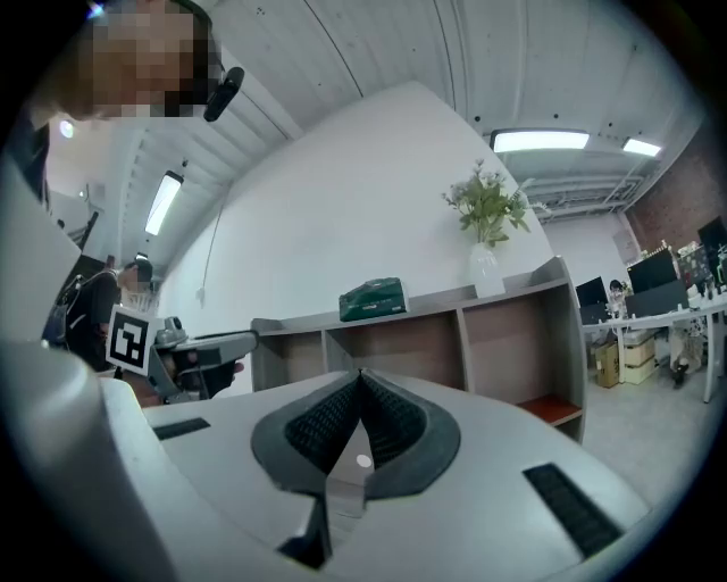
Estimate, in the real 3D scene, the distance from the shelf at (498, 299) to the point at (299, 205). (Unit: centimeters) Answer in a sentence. The distance from the shelf at (498, 299) to the point at (299, 205) is 89.8 centimeters.
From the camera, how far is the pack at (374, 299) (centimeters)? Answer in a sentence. In this image, the depth of the pack at (374, 299) is roughly 39.4 centimeters.
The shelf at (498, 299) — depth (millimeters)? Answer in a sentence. The z-distance from the camera to the shelf at (498, 299) is 292 millimeters.
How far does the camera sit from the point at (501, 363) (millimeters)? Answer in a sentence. The point at (501, 363) is at a depth of 350 millimeters.
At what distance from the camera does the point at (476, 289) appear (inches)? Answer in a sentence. In this image, the depth of the point at (476, 289) is roughly 14.2 inches.
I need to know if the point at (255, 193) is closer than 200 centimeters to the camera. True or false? true
